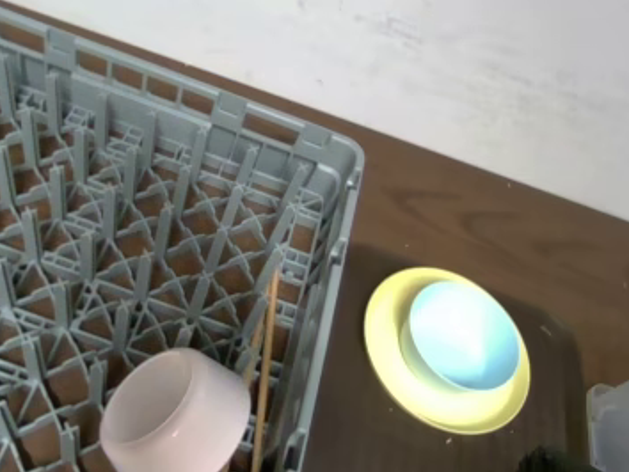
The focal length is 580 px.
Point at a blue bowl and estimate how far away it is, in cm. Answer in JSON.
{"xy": [459, 329], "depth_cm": 61.2}
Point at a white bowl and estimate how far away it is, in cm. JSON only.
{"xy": [175, 417], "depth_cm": 39.6}
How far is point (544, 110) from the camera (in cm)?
68.6
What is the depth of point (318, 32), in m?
0.681
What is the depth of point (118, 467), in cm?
41.7
